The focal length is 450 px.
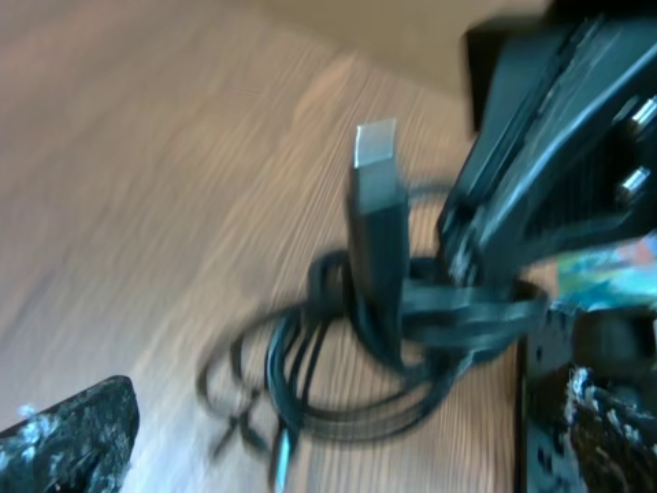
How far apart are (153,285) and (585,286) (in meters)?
1.03

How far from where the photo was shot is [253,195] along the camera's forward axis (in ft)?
1.80

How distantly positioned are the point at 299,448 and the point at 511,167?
35.0cm

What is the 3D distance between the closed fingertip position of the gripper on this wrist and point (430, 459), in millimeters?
366

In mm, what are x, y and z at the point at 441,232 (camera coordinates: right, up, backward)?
(29, 4, -110)

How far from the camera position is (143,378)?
396mm

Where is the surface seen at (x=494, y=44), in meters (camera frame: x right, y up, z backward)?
(0.058, 0.071, -0.151)

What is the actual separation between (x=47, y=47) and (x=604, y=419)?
74.8 centimetres

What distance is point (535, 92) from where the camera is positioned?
0.12 m

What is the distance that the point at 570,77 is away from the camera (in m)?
0.12

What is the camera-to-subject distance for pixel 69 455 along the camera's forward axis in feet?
0.25

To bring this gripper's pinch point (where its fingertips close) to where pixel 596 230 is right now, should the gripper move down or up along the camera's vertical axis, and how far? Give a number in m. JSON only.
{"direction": "up", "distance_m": 0.039}

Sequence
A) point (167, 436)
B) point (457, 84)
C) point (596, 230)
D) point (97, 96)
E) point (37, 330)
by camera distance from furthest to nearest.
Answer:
point (457, 84) > point (97, 96) > point (37, 330) > point (167, 436) > point (596, 230)

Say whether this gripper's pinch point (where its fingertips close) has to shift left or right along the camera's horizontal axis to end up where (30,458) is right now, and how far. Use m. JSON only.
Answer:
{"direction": "left", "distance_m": 0.050}

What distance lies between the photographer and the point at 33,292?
42.0cm

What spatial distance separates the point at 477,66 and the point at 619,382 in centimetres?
29.4

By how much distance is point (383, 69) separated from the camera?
799 mm

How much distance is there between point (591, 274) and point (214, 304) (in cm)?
95.9

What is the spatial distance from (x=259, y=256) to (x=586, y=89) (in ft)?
1.36

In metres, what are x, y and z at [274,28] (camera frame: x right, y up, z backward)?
(-0.094, 0.383, -0.787)

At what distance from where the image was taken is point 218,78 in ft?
2.19

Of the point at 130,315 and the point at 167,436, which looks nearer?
the point at 167,436

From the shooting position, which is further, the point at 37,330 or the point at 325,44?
the point at 325,44

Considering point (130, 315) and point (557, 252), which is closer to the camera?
point (557, 252)

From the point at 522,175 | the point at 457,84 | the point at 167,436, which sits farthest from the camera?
the point at 457,84

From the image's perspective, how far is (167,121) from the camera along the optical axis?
58.9 cm

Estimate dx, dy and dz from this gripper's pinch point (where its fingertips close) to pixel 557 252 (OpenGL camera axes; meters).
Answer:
(0.060, 0.032, -0.029)
